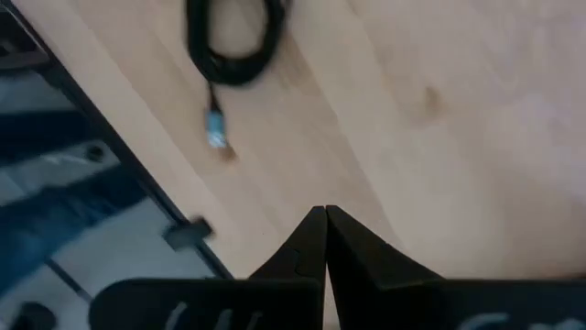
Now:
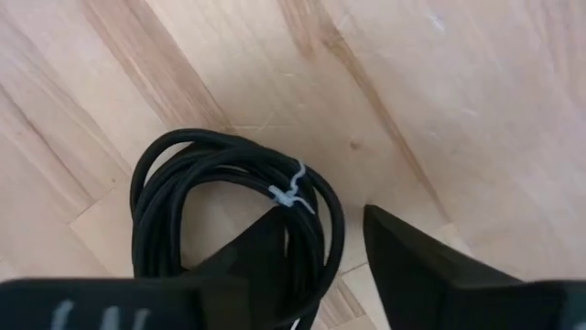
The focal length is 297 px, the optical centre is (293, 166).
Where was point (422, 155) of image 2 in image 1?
out of view
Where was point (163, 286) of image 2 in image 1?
on the gripper
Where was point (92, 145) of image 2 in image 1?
out of view
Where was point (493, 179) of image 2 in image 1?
out of view
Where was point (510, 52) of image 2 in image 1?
out of view
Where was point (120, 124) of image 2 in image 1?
out of view
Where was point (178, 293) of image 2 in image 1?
on the gripper
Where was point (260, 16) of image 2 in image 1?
out of view
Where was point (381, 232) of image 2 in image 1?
on the gripper
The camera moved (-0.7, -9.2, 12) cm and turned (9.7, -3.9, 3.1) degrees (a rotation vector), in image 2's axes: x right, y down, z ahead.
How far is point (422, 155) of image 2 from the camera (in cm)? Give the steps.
In image 1: out of view, so can't triangulate
Estimated depth ≈ 9.4 cm
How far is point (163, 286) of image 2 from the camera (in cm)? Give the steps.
In image 1: it moves with the camera, so can't triangulate
Estimated depth ≈ 3.5 cm
